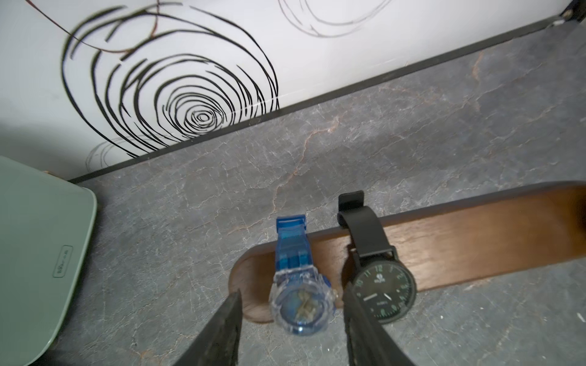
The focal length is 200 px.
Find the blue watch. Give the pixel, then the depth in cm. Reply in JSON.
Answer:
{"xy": [300, 304], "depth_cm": 11.5}

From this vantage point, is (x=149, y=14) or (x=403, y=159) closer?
(x=149, y=14)

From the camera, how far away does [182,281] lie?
0.290m

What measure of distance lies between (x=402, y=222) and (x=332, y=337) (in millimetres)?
188

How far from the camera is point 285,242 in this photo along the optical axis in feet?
0.443

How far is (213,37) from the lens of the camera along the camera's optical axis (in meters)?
0.284

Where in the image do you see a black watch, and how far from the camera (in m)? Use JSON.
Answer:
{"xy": [384, 295], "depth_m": 0.122}

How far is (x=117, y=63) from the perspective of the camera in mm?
275

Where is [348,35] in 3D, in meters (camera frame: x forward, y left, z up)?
(0.337, -0.094, 0.230)

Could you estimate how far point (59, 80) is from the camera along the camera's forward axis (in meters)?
0.271

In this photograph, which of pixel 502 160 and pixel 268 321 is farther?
pixel 502 160

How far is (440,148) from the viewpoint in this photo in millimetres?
320

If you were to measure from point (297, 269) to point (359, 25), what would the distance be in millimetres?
370

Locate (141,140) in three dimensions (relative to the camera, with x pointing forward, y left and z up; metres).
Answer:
(0.385, 0.281, 0.078)

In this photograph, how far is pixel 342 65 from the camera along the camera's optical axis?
379 mm

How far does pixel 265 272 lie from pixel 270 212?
182 mm

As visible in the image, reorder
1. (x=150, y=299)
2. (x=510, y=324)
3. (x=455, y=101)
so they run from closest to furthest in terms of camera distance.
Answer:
1. (x=510, y=324)
2. (x=150, y=299)
3. (x=455, y=101)

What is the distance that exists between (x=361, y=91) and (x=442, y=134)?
15.2 centimetres

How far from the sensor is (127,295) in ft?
0.954
